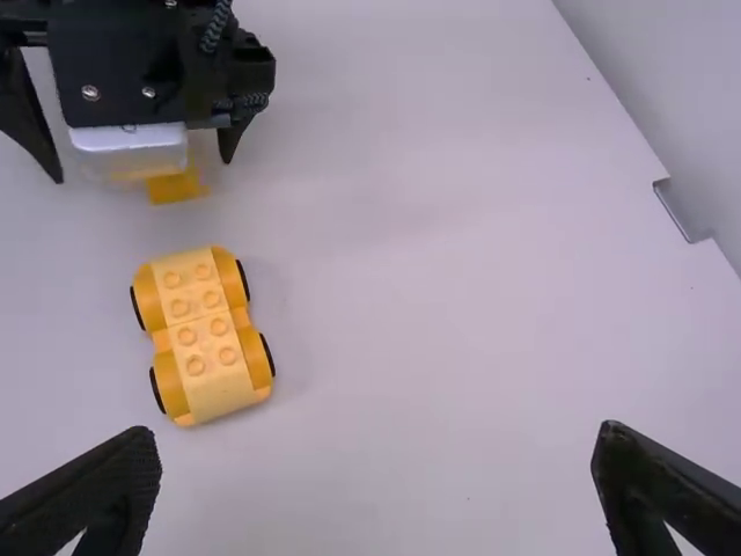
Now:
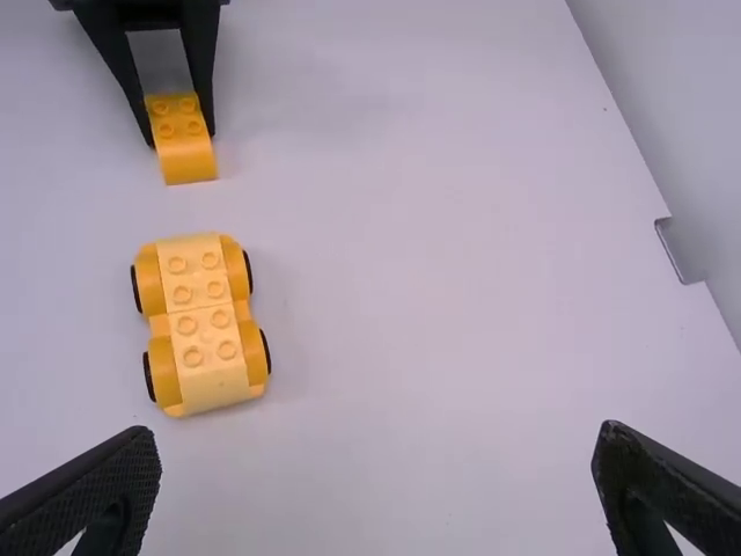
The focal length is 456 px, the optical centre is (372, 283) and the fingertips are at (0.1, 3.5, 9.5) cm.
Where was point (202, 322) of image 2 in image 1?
[201, 331]
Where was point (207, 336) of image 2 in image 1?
[207, 344]
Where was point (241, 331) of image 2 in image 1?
[240, 337]
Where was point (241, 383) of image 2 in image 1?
[245, 388]
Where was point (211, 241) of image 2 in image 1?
[202, 253]
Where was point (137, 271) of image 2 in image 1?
[136, 291]
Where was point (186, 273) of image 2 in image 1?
[181, 287]
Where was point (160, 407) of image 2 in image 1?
[170, 418]
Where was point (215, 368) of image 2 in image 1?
[218, 375]
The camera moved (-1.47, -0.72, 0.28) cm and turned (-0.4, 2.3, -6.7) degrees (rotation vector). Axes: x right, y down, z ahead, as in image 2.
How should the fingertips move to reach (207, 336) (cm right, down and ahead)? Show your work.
Match in image 1: (207, 344)
Lens distortion: small
Without the rotation = (207, 344) rotated by (0.4, -2.3, 6.7) degrees = (180, 321)
Parallax in x = 180 - 207 = -27 px
Pixels from centre = 180 - 372 = -192 px
Depth = (focal length * move right - pixels from centre * move ahead) / parallax = (456 * (-1.47) - (-192) * 0.28) / (-27) = (-670.32 - (-53.76)) / (-27) = -616.56 / (-27) = 22.8 cm
Right of the camera = (x - centre x) * depth / focal length = (207 - 372) * 22.8 / 456 = -8.2 cm
Down from the camera = (y - centre y) * depth / focal length = (336 - 283) * 22.8 / 456 = 2.7 cm
From the fingertips = (right, down, depth) - fingertips = (-8.2, 2.7, 22.8) - (0.1, 3.5, 9.5) = (-8.3, -0.8, 13.3) cm
Is that point where the fingertips would close? no
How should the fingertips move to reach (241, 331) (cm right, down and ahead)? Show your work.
Match in image 1: (240, 337)
Lens distortion: small
Without the rotation = (240, 337) rotated by (0.4, -2.3, 6.7) degrees = (215, 317)
Parallax in x = 215 - 241 = -26 px
Pixels from centre = 215 - 372 = -157 px
Depth = (focal length * move right - pixels from centre * move ahead) / parallax = (456 * (-1.47) - (-157) * 0.28) / (-26) = (-670.32 - (-43.96)) / (-26) = -626.36 / (-26) = 24.1 cm
Right of the camera = (x - centre x) * depth / focal length = (241 - 372) * 24.1 / 456 = -6.9 cm
Down from the camera = (y - centre y) * depth / focal length = (331 - 283) * 24.1 / 456 = 2.5 cm
From the fingertips = (right, down, depth) - fingertips = (-6.9, 2.5, 24.1) - (0.1, 3.5, 9.5) = (-7.0, -1.0, 14.6) cm
Is that point where the fingertips would close? no
